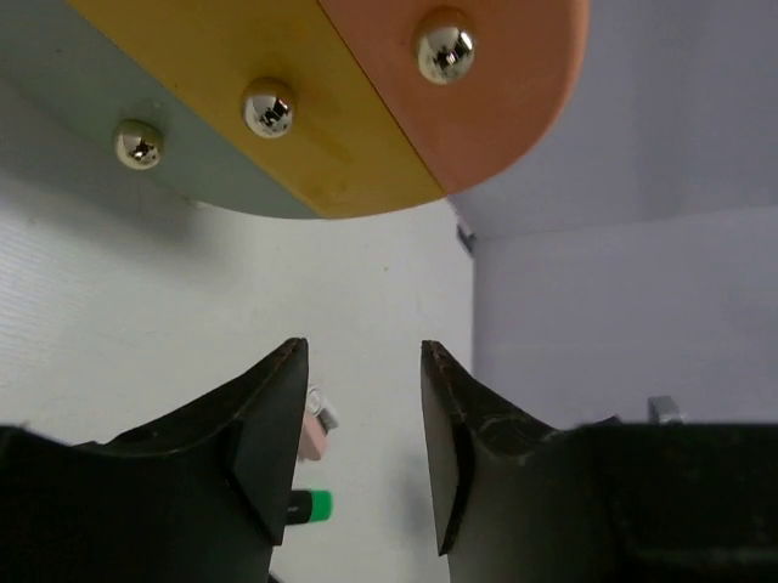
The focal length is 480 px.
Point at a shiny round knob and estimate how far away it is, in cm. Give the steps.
Pixel: (136, 140)
Edges: (138, 122), (138, 169)
Apparent span = 169 - 122 = 47 px
Actual span ≈ 2.2 cm
Depth = focal length × actual span / apparent span = 480 × 2.2 / 47 = 22.5 cm
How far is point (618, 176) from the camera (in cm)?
78.8
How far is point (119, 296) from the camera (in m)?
0.273
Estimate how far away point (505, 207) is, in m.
0.906
